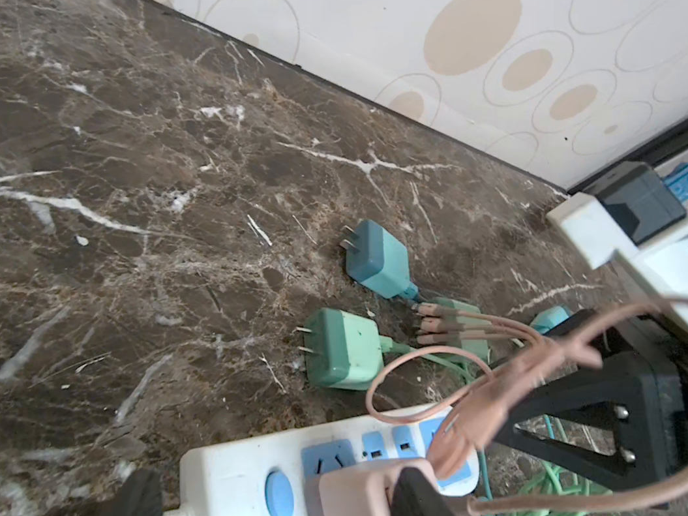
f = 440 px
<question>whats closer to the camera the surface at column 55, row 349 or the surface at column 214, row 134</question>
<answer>the surface at column 55, row 349</answer>
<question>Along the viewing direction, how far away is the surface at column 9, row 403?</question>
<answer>0.166 metres</answer>
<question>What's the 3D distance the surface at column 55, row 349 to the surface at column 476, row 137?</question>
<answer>0.609 metres</answer>
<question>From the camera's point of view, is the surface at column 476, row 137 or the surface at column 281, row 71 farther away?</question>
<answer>the surface at column 476, row 137</answer>
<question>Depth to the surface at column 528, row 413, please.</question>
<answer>0.253 metres</answer>
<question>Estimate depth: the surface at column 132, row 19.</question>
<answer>0.314 metres</answer>
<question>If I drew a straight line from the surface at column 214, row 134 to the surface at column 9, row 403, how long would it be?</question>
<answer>0.214 metres</answer>
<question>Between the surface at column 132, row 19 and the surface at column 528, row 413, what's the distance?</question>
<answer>0.365 metres</answer>
